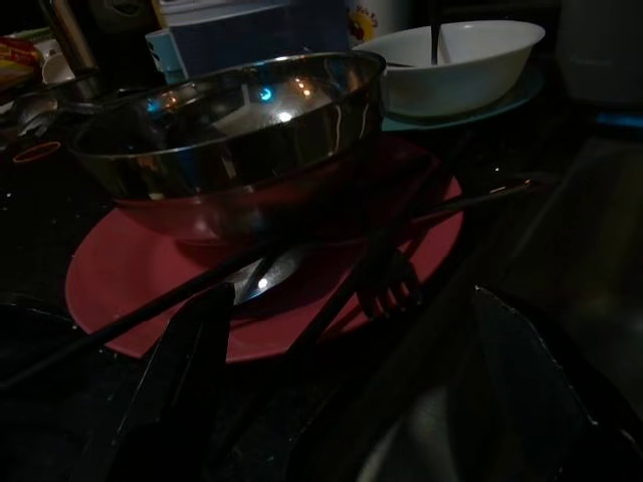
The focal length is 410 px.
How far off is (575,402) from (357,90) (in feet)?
0.440

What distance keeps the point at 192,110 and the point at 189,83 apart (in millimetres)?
18

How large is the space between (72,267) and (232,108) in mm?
132

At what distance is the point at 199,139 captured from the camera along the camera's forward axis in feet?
0.830

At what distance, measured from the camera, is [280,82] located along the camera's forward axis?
10.20 inches

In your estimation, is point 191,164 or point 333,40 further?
point 333,40

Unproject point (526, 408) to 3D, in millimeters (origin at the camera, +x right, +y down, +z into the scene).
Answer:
(40, 34, 80)

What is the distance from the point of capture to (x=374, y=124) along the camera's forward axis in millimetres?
184

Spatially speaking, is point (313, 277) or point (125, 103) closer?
point (313, 277)

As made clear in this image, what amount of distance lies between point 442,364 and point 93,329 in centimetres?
14.8

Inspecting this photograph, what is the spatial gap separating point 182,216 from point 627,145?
1.086 feet

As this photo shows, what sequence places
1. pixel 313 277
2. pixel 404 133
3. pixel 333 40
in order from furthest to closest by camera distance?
pixel 333 40, pixel 404 133, pixel 313 277

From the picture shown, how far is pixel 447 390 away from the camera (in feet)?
0.546

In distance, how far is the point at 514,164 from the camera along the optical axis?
26.7 centimetres

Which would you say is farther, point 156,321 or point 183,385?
point 156,321

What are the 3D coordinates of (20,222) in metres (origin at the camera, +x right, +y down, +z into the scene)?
(-0.238, -0.011, 0.321)

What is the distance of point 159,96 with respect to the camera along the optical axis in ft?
0.825

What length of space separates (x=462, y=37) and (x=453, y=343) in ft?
1.057

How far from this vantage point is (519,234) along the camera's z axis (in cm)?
23.6

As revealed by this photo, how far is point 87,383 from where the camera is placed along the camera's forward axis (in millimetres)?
169

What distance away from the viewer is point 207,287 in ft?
0.566

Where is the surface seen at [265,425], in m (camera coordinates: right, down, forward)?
(-0.020, 0.066, 0.141)

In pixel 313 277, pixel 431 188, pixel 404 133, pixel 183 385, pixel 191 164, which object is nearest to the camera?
pixel 183 385
